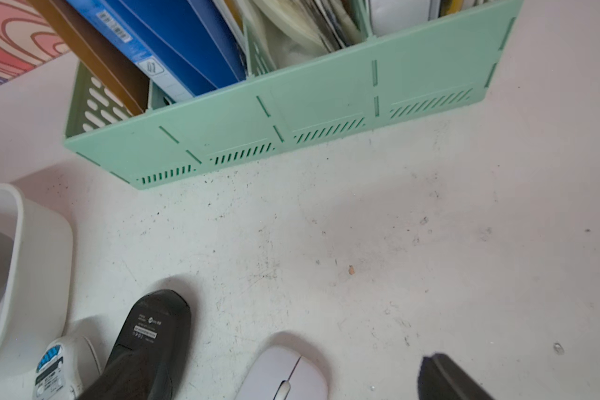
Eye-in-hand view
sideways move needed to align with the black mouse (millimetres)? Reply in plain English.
Close to 103 mm to the left.

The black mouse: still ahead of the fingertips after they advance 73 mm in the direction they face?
Yes

